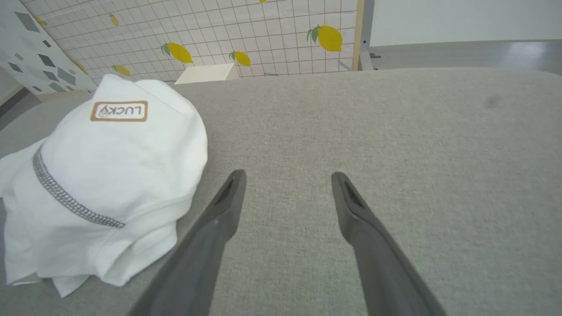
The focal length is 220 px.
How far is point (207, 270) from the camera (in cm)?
6.5
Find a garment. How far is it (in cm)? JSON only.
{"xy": [98, 184], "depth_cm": 15.5}
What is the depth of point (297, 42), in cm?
75.3
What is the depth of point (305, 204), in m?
0.19
